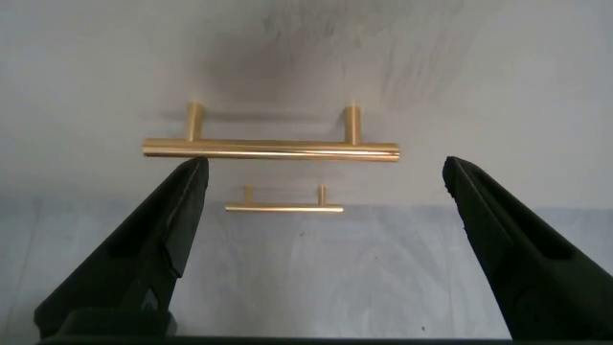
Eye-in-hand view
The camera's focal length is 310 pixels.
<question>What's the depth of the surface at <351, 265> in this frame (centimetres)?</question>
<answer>58.7 centimetres, roughly.</answer>
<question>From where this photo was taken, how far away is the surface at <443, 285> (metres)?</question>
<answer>I'd say 0.593 metres.</answer>
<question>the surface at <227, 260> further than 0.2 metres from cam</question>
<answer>yes</answer>
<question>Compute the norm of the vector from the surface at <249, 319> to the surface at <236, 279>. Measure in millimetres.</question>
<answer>Best guess: 72 millimetres.</answer>
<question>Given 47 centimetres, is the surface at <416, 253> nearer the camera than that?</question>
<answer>no</answer>
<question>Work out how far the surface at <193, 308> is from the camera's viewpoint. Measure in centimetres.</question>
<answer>I'd estimate 54.5 centimetres.</answer>
